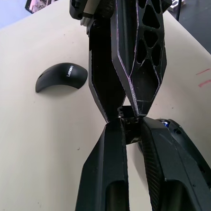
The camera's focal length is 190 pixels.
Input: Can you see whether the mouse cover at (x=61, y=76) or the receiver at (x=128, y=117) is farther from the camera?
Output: the mouse cover
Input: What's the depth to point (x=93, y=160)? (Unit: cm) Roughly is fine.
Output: approx. 7 centimeters
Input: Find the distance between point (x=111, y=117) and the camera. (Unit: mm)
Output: approx. 122 millimeters
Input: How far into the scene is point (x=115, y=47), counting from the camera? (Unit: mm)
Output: approx. 88 millimeters
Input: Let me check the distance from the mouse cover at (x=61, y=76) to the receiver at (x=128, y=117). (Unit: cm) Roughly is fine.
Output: approx. 26 centimeters
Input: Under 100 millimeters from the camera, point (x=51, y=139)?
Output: no
